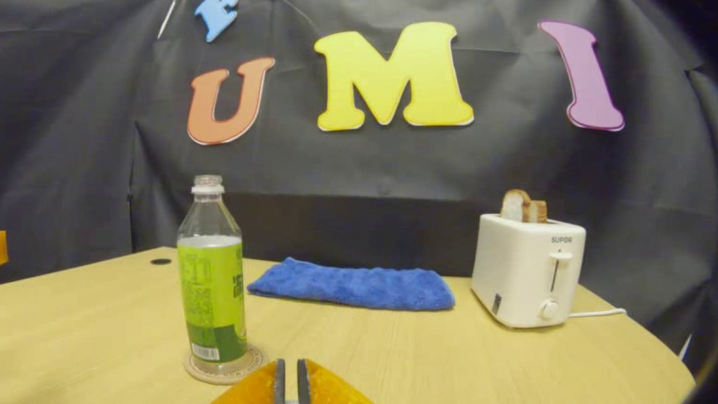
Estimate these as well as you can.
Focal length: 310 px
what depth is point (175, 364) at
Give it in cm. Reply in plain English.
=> Maybe 22.3 centimetres.
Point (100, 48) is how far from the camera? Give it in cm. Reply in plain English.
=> 73.8 centimetres.
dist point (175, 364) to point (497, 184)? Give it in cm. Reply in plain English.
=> About 63.4 centimetres, straight-line.
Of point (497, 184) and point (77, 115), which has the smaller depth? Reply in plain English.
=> Looks like point (497, 184).
